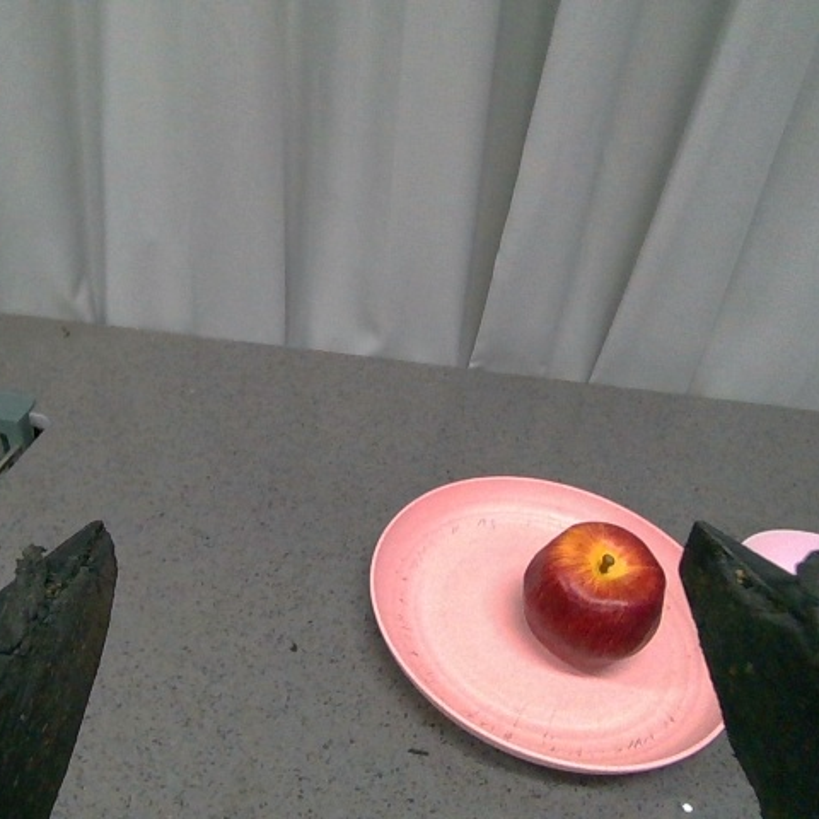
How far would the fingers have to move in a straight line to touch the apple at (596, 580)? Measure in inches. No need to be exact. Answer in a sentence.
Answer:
From the fingertips, the distance to the apple at (596, 580) comes to 13 in.
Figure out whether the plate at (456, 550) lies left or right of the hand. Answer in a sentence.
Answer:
To center on the plate at (456, 550), the arm must translate right.
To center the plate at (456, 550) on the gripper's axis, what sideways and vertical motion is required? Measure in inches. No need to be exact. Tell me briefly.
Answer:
Move 3 in to the right and 10 in down.
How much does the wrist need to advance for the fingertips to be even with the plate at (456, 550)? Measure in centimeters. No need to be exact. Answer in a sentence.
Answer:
The axial distance from the jaws to the plate at (456, 550) is 30 cm.
